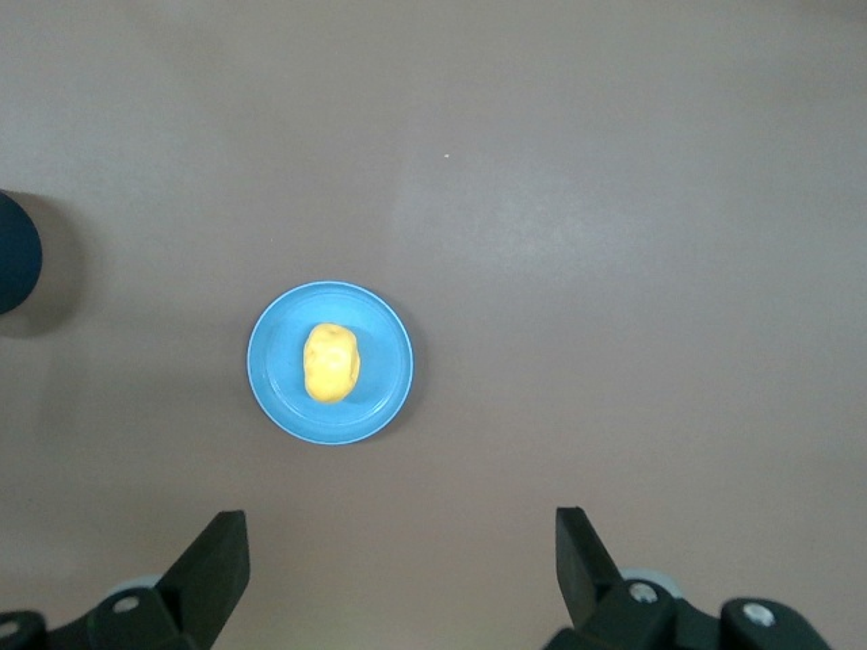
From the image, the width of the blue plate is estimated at 19.7 cm.
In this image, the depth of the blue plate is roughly 63.6 cm.
